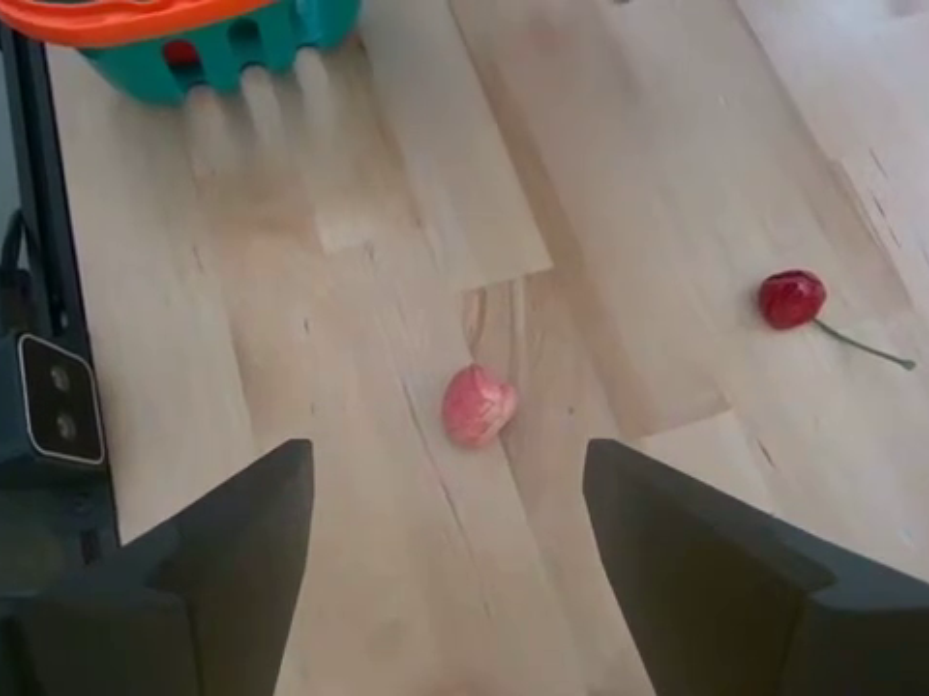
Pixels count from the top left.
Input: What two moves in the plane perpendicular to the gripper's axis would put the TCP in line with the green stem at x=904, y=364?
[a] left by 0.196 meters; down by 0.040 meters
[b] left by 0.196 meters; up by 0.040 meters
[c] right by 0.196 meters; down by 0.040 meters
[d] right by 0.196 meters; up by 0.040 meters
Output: [c]
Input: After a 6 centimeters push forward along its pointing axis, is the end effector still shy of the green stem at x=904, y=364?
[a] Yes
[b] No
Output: [a]
